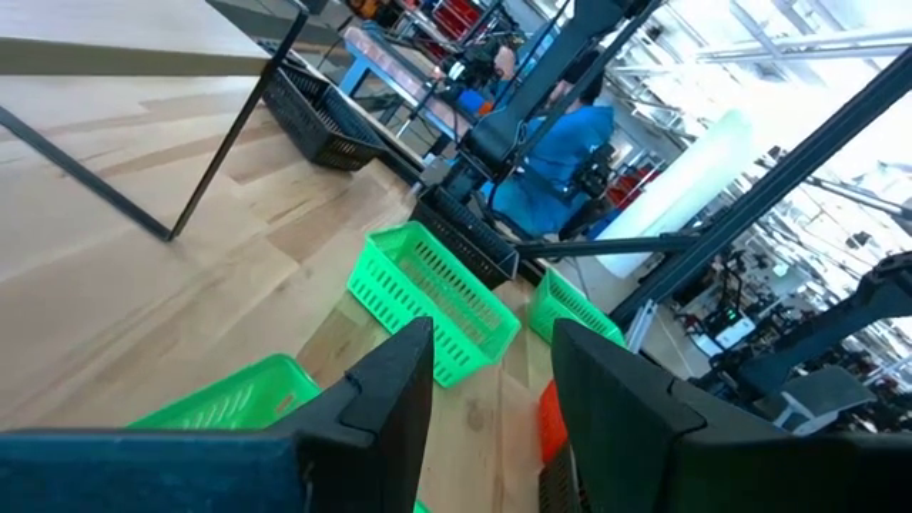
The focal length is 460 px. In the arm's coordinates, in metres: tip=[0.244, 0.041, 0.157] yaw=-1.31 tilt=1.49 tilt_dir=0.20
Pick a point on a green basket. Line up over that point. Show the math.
Green basket: pixel (396, 277)
Spot straight below the gripper: below the picture
Gap right in the picture: about 0.023 m
Gap up in the picture: about 0.254 m
Picture right, in the arm's axes = (cos(yaw), sin(yaw)) = (cos(-1.31), sin(-1.31)) = (0.258, -0.966)
Picture up, in the arm's axes = (-sin(yaw), cos(yaw)) = (0.966, 0.258)
Move = gap right * picture right + gap up * picture up = 0.023 * (0.258, -0.966) + 0.254 * (0.966, 0.258) = (0.251, 0.043) m
New position = tip + move = (0.244, 0.041) + (0.251, 0.043) = (0.495, 0.084) m
Distance to move = sqrt(0.251^2 + 0.043^2) = 0.255 m
Lined up before moving (within 0.02 m)? 0.255 >= 0.02, so no
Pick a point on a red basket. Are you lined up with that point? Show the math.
Red basket: pixel (552, 429)
Spot straight below the gripper: below the picture
Gap right in the picture: about 0.228 m
Gap up in the picture: about 0.234 m
Picture right, in the arm's axes = (cos(yaw), sin(yaw)) = (cos(-1.31), sin(-1.31)) = (0.258, -0.966)
Picture up, in the arm's axes = (-sin(yaw), cos(yaw)) = (0.966, 0.258)
Move = gap right * picture right + gap up * picture up = 0.228 * (0.258, -0.966) + 0.234 * (0.966, 0.258) = (0.285, -0.160) m
New position = tip + move = (0.244, 0.041) + (0.285, -0.160) = (0.529, -0.119) m
Distance to move = sqrt(0.285^2 + (-0.160)^2) = 0.327 m
Lined up (within 0.02 m)? 0.327 >= 0.02, so no
